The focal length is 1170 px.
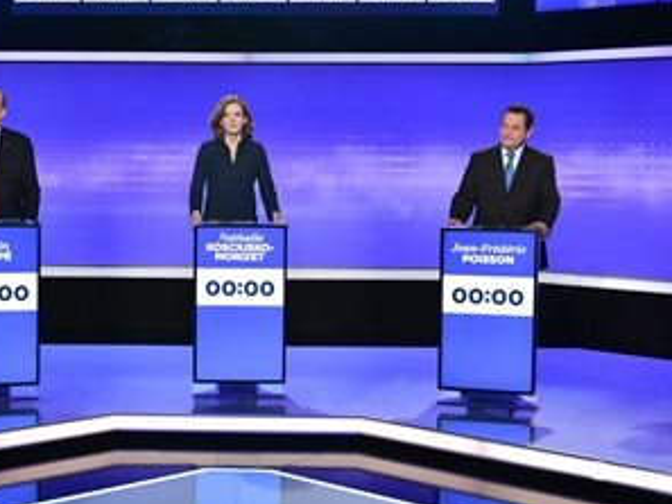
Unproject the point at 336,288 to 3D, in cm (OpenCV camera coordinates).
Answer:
(0, 22, 731)

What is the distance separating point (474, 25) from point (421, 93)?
1.71ft

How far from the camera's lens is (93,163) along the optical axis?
23.5ft

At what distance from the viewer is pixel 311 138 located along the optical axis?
726 centimetres

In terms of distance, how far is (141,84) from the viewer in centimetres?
713

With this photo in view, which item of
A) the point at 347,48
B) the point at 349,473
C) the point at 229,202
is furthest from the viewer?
the point at 347,48

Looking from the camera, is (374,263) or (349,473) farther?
(374,263)

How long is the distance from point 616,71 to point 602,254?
1.08 meters

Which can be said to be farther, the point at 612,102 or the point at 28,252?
the point at 612,102

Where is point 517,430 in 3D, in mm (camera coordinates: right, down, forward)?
(759, 757, 5054)

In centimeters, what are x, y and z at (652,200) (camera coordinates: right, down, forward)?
(181, -30, 697)

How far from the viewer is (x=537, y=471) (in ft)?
15.4

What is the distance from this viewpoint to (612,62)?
703cm

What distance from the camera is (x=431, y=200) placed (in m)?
7.31

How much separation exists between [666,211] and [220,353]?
113 inches

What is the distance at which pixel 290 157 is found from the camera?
23.9 feet

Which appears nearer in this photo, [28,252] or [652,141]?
[28,252]

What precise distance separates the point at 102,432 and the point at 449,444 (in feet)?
4.87

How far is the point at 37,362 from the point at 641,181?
3666 millimetres

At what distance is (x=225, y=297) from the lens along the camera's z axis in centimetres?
552

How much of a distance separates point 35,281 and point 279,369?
123 cm

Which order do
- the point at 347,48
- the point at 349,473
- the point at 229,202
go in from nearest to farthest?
the point at 349,473 → the point at 229,202 → the point at 347,48

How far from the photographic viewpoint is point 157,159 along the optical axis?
718 cm
